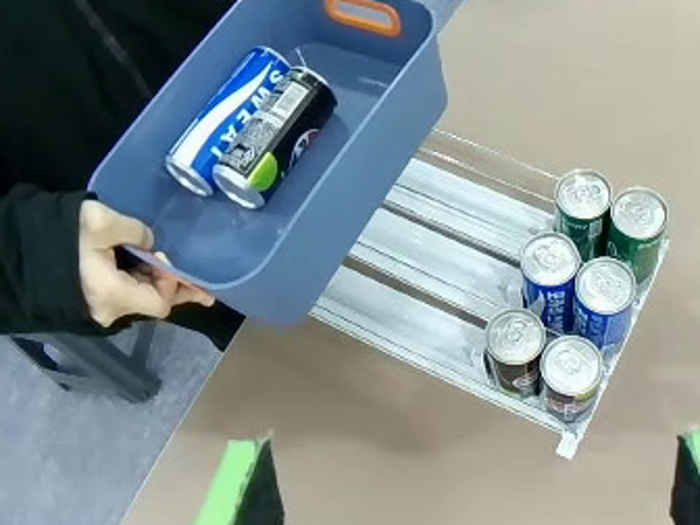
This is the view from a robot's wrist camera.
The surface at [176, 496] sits 76.0 centimetres from the camera.
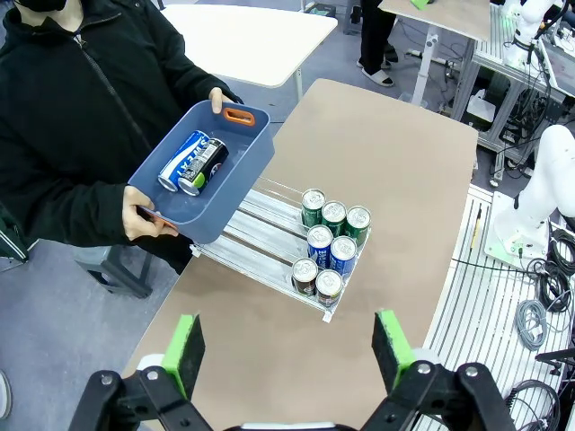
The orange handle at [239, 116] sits 65.8 centimetres from the camera.
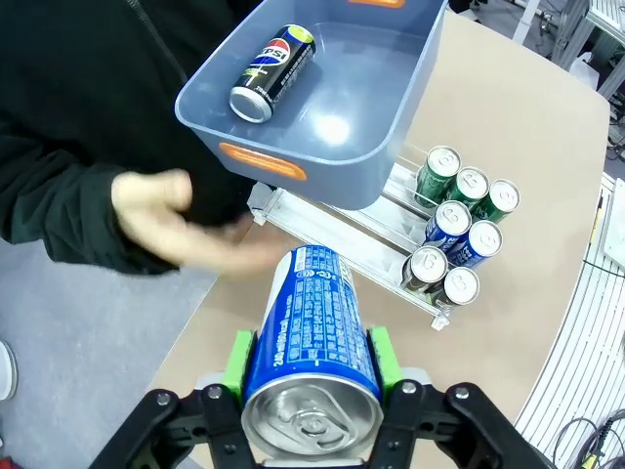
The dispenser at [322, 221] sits 62.1 centimetres from the camera.
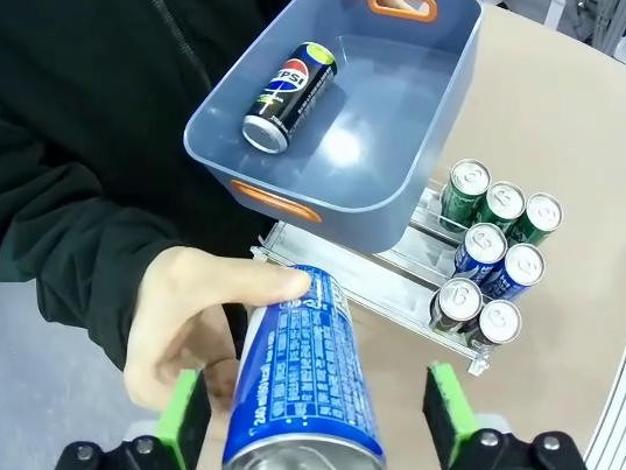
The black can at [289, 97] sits 38.3 centimetres from the camera.
